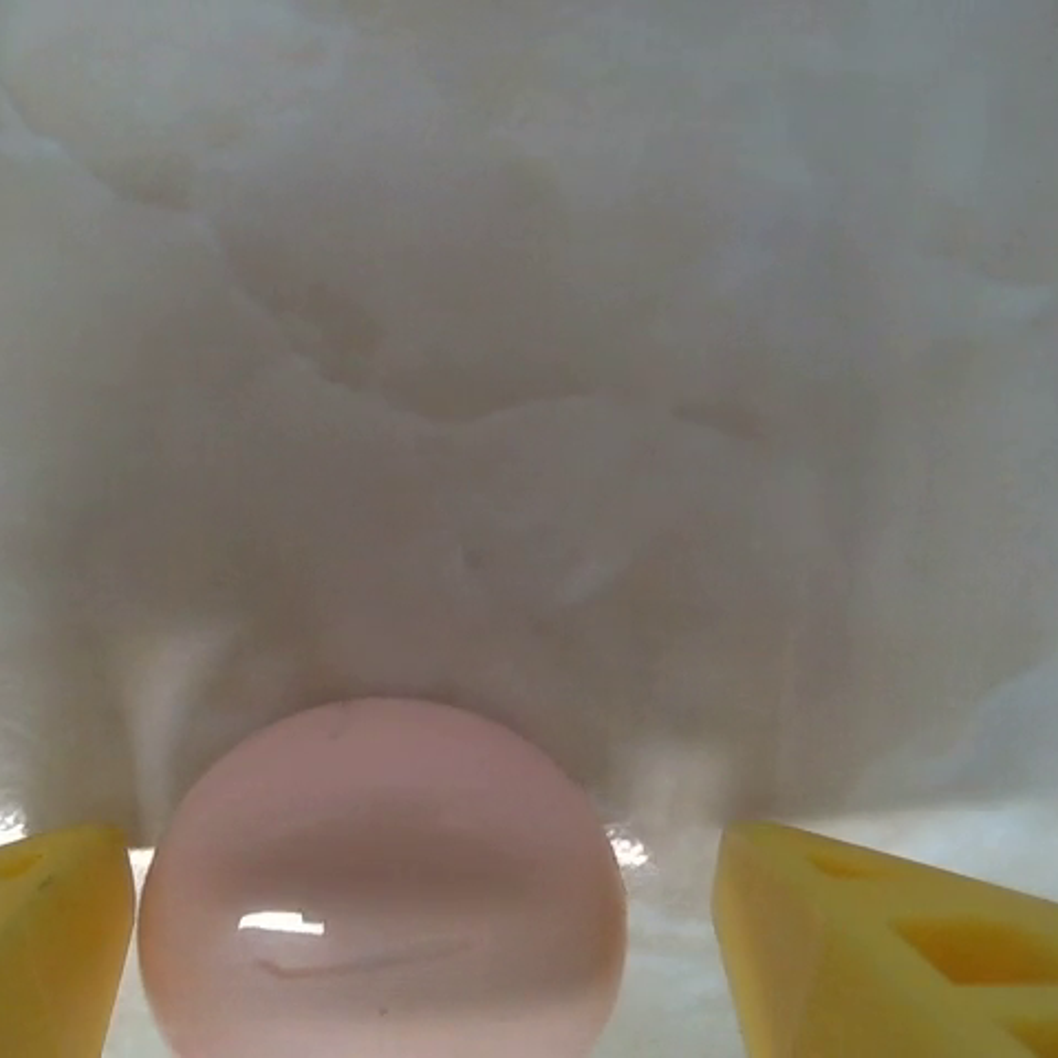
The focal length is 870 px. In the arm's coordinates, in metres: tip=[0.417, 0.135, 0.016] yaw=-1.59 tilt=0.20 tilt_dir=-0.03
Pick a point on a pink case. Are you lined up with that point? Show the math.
Pink case: at (378, 929)
Where the gripper would land: (425, 865)
Error right in the picture ≈ -0.004 m
Error up in the picture ≈ 0.003 m
Picture right, in the arm's axes = (cos(yaw), sin(yaw)) = (cos(-1.59), sin(-1.59)) = (-0.019, -1.000)
Picture up, in the arm's axes = (-sin(yaw), cos(yaw)) = (1.000, -0.019)
Move = error right · picture right + error up · picture up = -0.004 · (-0.019, -1.000) + 0.003 · (1.000, -0.019) = (0.003, 0.004) m
New position = tip + move = (0.417, 0.135) + (0.003, 0.004) = (0.420, 0.139) m
Distance to move = √(0.003² + 0.004²) = 0.005 m
Lined up (within 0.02 m)? 0.005 < 0.02, so yes
